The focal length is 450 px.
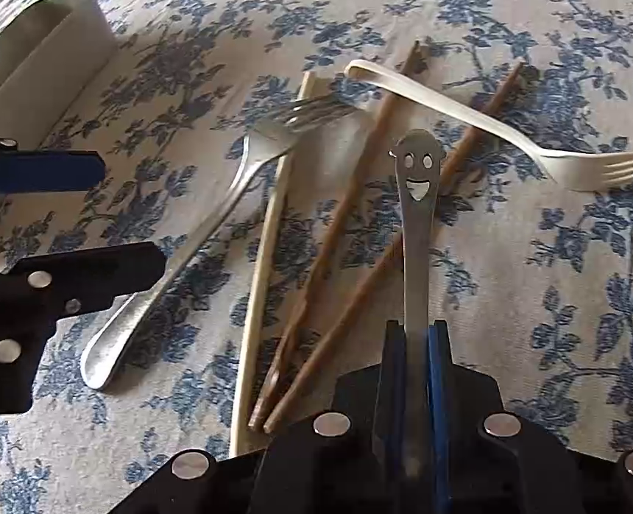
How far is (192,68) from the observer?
10.47 inches

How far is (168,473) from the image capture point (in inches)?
2.83

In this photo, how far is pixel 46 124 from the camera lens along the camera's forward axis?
27.2 centimetres

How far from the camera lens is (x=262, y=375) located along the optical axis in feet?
0.526

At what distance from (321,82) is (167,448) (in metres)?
0.190

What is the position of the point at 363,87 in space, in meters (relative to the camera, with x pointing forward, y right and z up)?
(0.221, 0.022, 0.087)

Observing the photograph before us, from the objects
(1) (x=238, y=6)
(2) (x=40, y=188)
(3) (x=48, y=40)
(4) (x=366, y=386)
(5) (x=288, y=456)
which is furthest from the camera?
(1) (x=238, y=6)

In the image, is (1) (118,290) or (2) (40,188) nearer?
(1) (118,290)

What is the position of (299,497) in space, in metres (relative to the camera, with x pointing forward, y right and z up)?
(0.065, -0.004, -0.038)

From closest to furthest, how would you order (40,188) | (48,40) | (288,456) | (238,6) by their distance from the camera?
(288,456) < (40,188) < (48,40) < (238,6)

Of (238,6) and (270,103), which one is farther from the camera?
(238,6)

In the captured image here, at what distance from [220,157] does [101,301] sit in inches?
4.21

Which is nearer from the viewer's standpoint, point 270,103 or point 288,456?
point 288,456

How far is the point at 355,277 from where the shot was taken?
0.559 feet

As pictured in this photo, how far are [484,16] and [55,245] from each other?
0.281m

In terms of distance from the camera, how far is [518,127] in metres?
0.187

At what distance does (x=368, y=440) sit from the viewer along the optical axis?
0.269ft

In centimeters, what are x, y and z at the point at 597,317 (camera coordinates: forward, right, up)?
(13.8, 9.8, -2.3)

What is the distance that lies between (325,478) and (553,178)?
0.498 feet

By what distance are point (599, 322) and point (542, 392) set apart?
0.034 m

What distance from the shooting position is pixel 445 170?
180 mm

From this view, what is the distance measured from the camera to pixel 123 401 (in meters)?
0.168

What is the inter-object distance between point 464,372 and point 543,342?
6.1 centimetres
